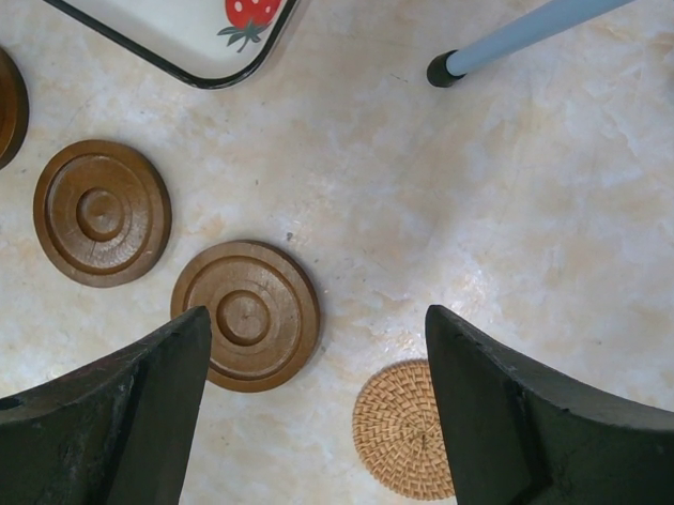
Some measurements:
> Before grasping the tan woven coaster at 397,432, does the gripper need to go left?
no
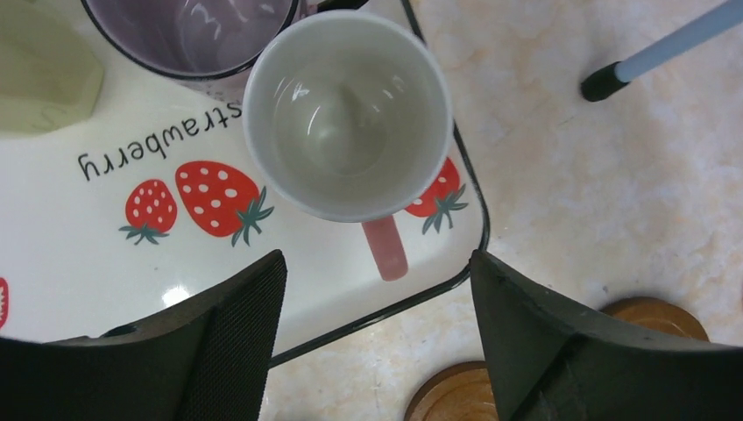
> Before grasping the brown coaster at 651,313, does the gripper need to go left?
no
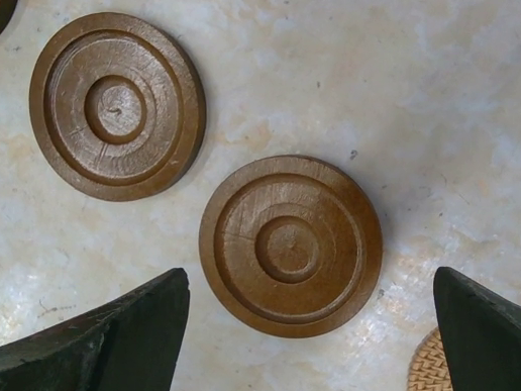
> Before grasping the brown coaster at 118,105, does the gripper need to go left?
yes
